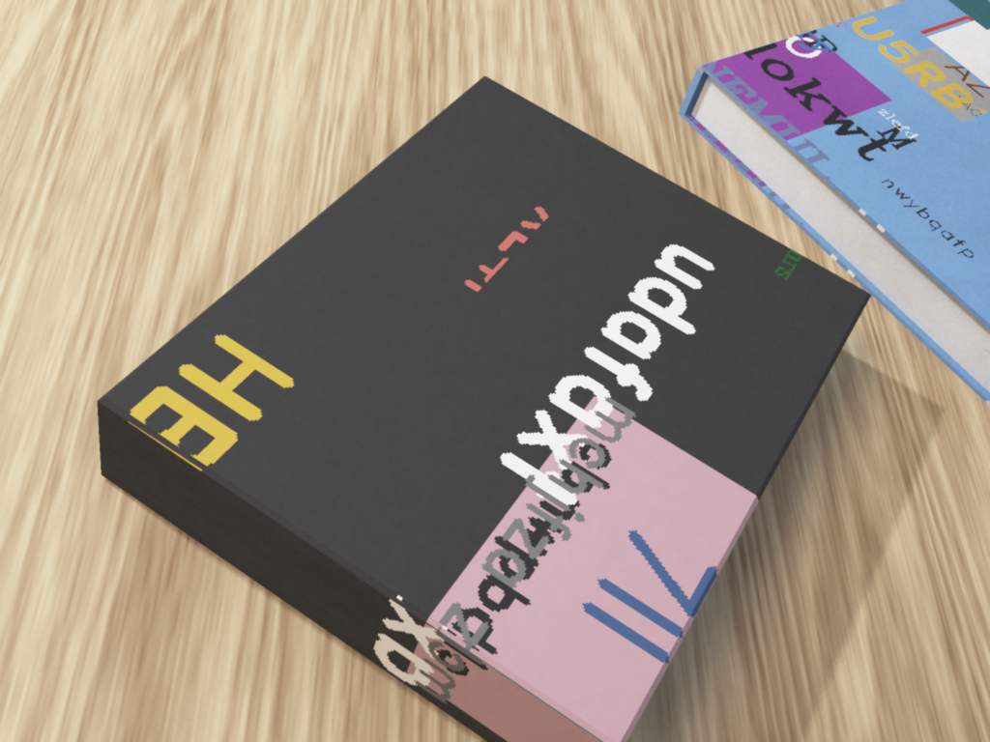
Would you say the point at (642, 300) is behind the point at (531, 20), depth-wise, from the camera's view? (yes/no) no
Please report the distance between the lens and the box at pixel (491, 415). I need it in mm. Looks like 191 millimeters.
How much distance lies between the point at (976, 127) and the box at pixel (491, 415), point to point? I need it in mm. I'd say 171 millimeters.
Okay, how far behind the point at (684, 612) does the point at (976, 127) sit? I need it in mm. Looks like 116 millimeters.
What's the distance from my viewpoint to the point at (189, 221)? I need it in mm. It's roughly 233 millimeters from the lens.
